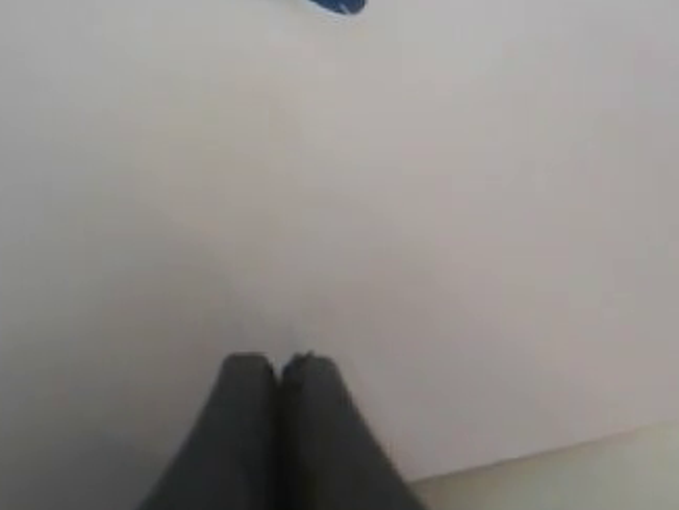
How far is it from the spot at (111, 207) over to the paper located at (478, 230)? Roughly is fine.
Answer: I get 6 centimeters.
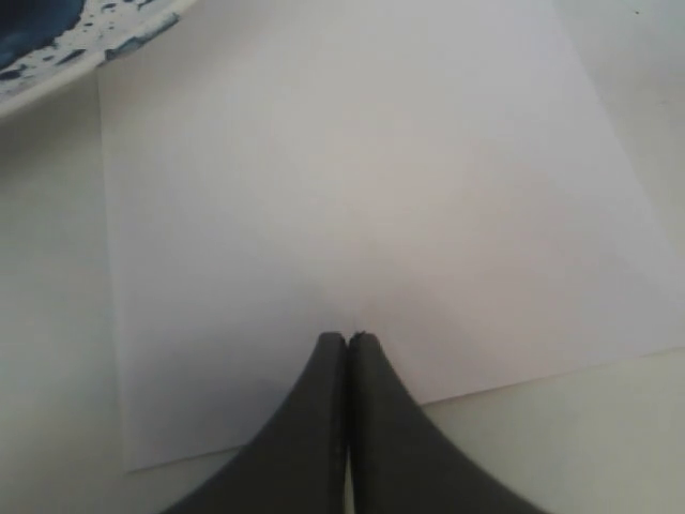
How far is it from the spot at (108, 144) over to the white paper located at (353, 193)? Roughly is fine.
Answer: I get 7 centimeters.
